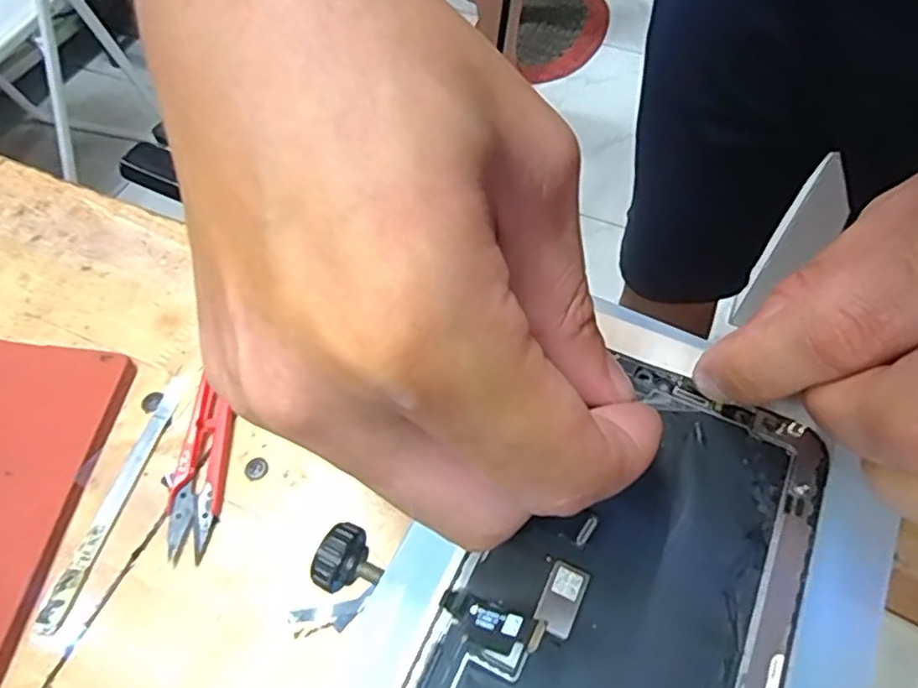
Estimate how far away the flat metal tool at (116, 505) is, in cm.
30.7
